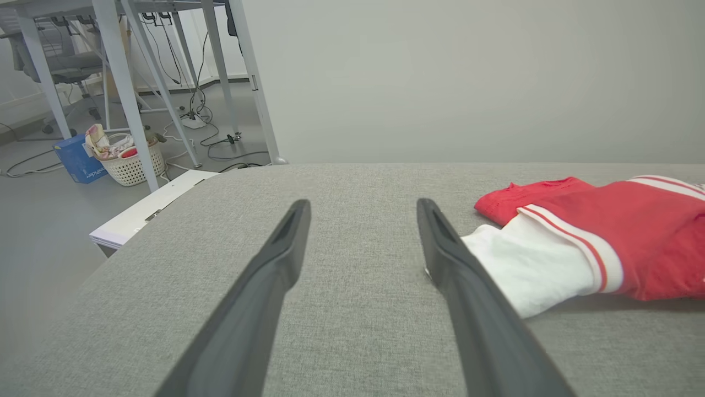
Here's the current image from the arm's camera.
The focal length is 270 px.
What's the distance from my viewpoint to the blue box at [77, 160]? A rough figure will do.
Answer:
The depth is 117 cm.
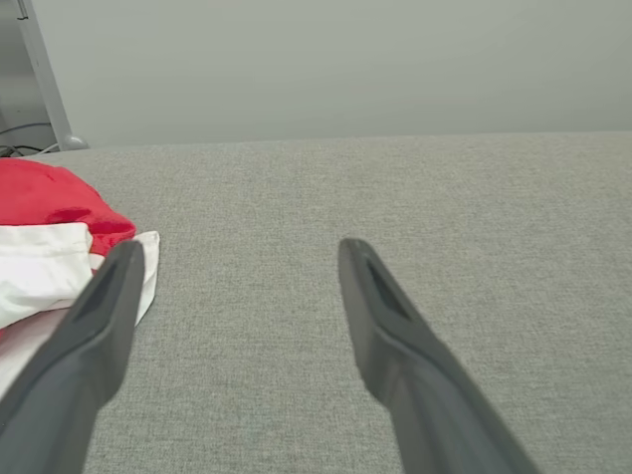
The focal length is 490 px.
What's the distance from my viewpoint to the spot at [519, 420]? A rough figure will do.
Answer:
The depth is 24 cm.
